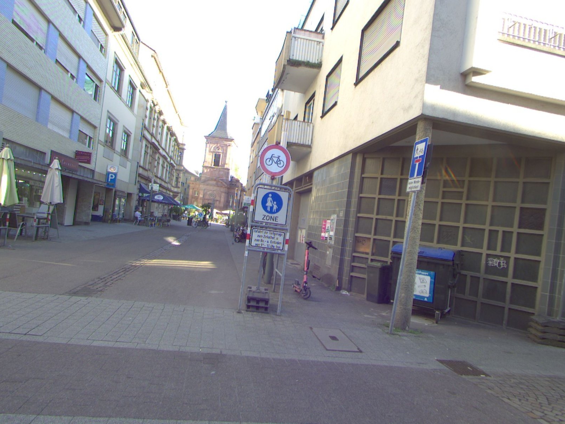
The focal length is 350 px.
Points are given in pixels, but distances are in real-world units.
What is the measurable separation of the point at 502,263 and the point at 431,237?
1476mm

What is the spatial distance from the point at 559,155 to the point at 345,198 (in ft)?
14.9

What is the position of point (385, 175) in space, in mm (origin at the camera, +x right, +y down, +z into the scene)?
(2621, -889, 8995)

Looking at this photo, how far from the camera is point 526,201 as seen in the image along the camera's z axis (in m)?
7.24

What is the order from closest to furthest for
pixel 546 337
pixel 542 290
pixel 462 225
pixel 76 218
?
1. pixel 546 337
2. pixel 542 290
3. pixel 462 225
4. pixel 76 218

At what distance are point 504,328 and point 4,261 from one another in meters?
11.0

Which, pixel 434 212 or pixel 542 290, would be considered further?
pixel 434 212

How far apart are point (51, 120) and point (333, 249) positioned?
14586 mm

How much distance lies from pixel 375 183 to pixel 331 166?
7.28ft

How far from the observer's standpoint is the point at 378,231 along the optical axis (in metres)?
8.91

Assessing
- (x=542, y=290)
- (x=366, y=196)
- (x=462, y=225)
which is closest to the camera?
(x=542, y=290)

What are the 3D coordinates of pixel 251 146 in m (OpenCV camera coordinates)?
(-4.24, -8.77, 48.38)

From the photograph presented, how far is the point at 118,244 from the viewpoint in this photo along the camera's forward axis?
14177mm

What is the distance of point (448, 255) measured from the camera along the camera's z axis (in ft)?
22.7

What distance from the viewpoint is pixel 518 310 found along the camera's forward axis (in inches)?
278

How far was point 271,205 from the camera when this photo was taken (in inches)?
238

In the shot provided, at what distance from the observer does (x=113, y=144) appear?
25519 mm

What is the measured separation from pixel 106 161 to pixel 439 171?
22.5 metres

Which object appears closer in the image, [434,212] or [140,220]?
[434,212]

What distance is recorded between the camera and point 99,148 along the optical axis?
73.5 ft

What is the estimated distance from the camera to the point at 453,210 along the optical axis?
800 cm

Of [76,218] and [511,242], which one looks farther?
[76,218]

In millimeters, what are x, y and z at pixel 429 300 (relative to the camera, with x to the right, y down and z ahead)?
(2947, 1712, 7022)
